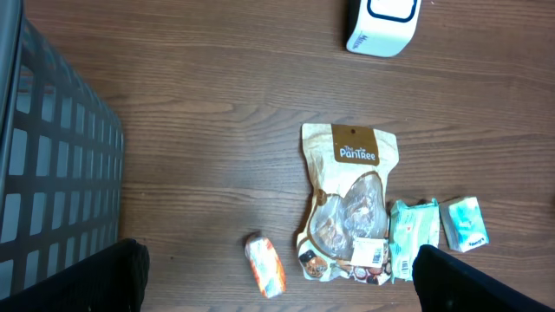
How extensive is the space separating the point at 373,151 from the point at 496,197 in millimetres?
245

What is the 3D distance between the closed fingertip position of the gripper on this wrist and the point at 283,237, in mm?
323

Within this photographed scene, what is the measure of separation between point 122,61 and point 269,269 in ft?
1.158

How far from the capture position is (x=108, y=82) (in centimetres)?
39.5

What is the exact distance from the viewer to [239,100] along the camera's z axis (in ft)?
1.376

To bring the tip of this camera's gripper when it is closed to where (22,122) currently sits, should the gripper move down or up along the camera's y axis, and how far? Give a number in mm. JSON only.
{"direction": "up", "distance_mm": 53}

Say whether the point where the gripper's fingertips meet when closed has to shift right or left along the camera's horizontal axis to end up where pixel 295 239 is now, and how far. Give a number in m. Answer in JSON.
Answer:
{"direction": "right", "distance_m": 0.025}

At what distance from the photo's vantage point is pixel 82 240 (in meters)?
0.245

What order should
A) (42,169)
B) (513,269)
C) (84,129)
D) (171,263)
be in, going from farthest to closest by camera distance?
(513,269)
(171,263)
(84,129)
(42,169)

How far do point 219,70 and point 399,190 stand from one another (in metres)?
0.332

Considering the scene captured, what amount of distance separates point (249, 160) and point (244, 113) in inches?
2.76

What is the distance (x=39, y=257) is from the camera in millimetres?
177

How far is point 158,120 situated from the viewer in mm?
399

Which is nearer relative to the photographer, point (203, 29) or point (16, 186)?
point (16, 186)

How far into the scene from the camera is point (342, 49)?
45.3 cm

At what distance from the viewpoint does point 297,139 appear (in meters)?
0.425

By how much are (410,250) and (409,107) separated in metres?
0.223

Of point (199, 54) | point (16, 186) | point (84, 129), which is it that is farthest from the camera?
point (199, 54)

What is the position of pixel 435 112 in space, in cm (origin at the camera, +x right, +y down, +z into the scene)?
(26.1, -7.4, 46.5)

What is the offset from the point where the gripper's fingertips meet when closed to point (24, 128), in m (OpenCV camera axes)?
(-0.141, -0.049, 0.061)

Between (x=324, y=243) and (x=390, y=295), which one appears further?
(x=390, y=295)

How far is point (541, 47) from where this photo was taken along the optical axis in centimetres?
51.1

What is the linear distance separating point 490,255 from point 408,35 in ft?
1.226

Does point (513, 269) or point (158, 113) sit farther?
point (513, 269)

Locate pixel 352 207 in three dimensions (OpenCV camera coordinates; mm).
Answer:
(103, 71, 391)

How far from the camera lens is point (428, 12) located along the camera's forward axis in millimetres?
484

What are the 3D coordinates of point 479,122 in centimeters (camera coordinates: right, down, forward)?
(34.2, -5.8, 47.6)
